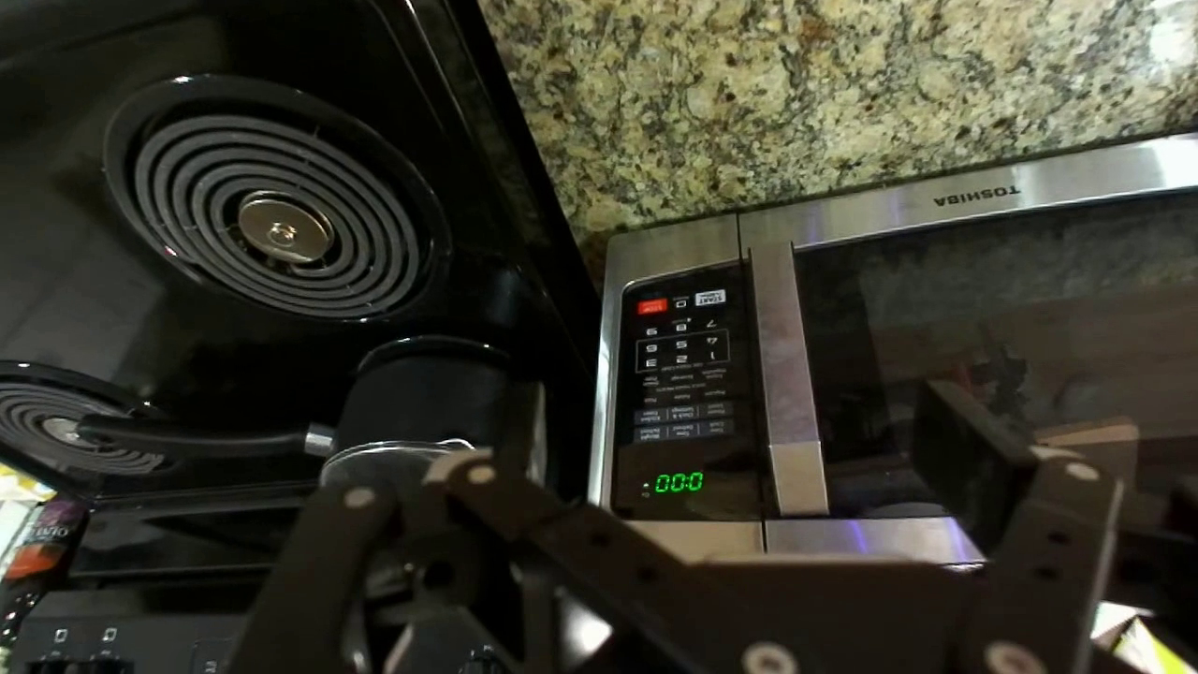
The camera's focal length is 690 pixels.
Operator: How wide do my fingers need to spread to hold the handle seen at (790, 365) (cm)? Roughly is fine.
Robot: 3
